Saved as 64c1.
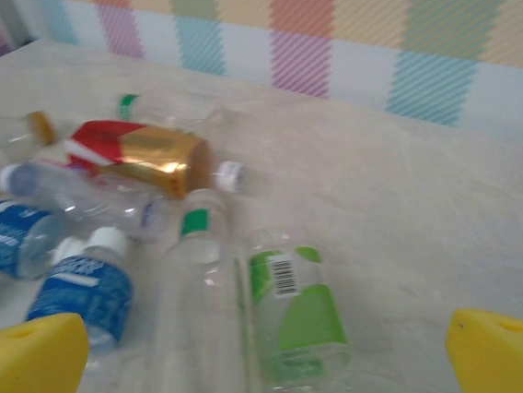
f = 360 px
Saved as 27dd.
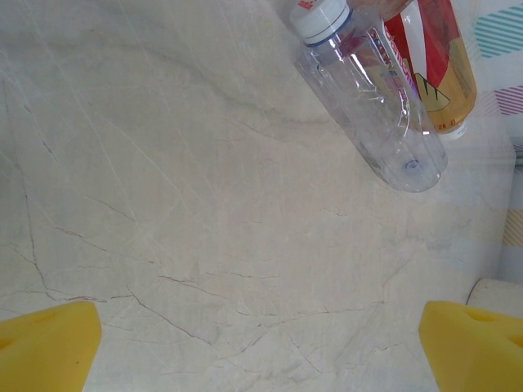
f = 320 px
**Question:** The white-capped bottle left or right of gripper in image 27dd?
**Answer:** Right

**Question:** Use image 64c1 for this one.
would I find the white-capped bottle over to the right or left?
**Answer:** Left

